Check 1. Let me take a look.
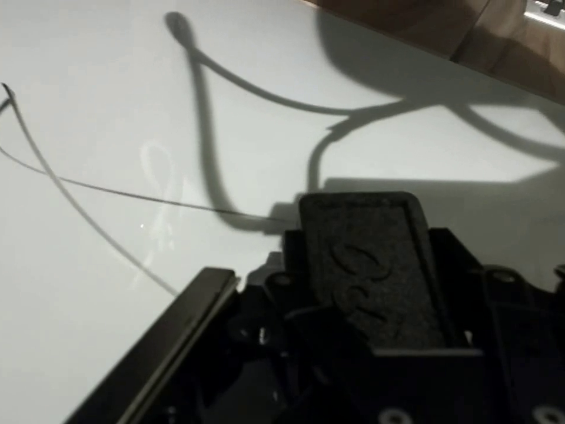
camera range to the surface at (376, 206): 16.9 cm
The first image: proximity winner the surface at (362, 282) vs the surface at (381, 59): the surface at (362, 282)
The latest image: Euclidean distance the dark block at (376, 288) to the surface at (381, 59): 40.4 cm
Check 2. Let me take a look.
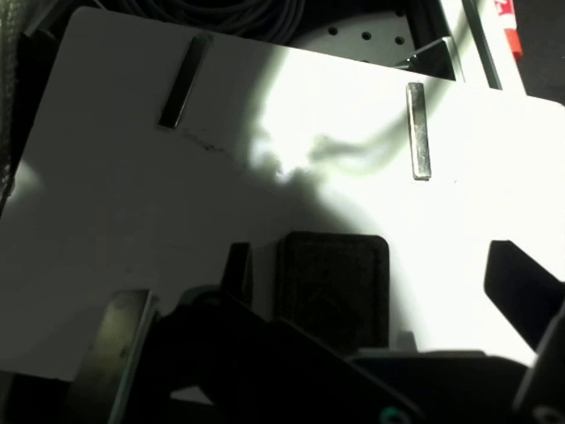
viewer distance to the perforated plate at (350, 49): 31.3 cm
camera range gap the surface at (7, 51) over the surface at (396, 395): 17.7 cm
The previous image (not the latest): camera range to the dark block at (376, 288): 14.9 cm
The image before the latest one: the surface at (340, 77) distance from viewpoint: 47.7 cm
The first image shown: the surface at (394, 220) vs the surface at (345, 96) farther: the surface at (345, 96)
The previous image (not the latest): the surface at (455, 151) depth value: 43.8 cm
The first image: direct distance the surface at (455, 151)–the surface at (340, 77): 14.8 cm
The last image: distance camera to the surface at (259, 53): 25.6 cm
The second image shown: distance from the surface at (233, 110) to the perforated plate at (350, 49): 11.9 cm
